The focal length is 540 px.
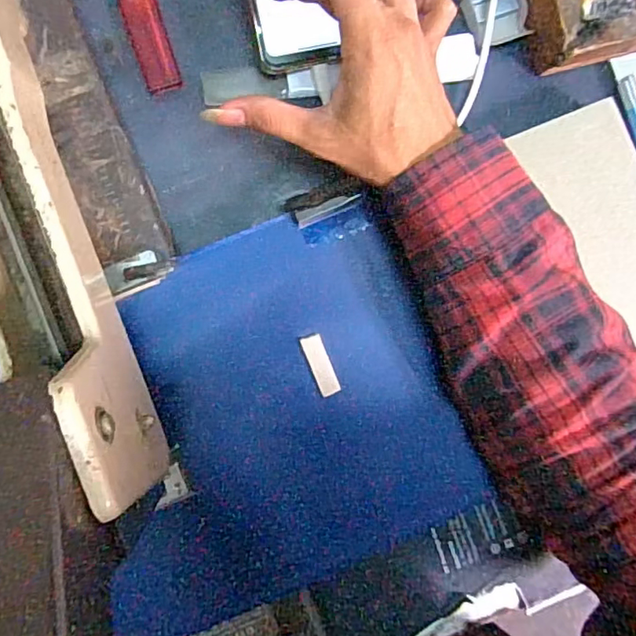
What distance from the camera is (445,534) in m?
0.373

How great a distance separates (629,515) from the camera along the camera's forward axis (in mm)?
288

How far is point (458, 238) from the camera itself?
0.282m

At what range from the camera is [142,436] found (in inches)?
9.94

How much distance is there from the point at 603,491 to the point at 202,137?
0.997ft

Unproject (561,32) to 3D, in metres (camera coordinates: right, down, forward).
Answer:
(0.149, -0.176, 0.320)

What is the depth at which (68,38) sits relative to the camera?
0.302 m

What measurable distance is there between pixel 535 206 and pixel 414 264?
0.072 meters

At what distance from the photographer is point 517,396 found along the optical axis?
297mm

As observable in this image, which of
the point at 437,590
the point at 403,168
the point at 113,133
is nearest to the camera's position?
the point at 403,168

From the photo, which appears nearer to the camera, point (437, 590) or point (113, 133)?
point (113, 133)

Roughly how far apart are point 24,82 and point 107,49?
92 millimetres

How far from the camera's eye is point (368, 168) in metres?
0.284

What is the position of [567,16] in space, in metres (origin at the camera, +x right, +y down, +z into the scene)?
(0.152, -0.184, 0.317)

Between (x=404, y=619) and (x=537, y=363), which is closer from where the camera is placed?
(x=537, y=363)

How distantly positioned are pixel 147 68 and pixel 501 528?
380mm

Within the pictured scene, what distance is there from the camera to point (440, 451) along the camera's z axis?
1.173 ft

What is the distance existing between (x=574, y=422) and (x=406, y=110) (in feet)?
0.595

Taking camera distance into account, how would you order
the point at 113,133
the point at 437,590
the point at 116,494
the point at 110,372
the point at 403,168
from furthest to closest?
the point at 437,590, the point at 113,133, the point at 403,168, the point at 110,372, the point at 116,494

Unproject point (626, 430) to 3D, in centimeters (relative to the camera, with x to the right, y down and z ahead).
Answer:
(15.5, 5.5, 28.7)

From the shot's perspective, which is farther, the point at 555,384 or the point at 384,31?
the point at 555,384

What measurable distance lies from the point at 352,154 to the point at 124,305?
156 millimetres

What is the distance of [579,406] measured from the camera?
0.288m
